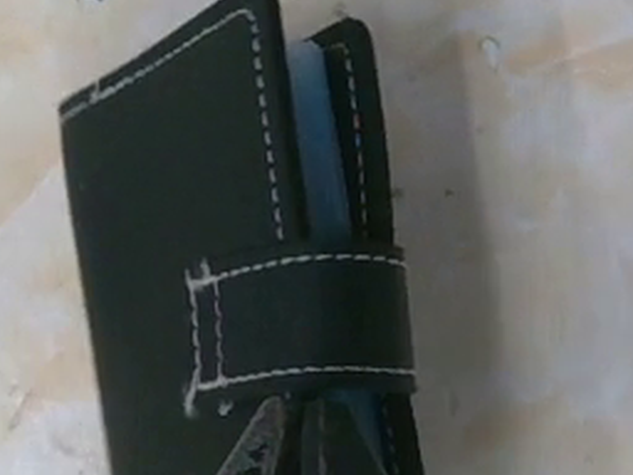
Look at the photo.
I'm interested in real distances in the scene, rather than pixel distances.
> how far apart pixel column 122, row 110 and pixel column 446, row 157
6.1 cm
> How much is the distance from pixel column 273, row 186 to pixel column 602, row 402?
Close to 7.4 cm.
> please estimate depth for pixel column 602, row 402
It's about 19.4 cm away.
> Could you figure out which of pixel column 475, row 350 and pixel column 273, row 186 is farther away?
I'd go with pixel column 475, row 350.
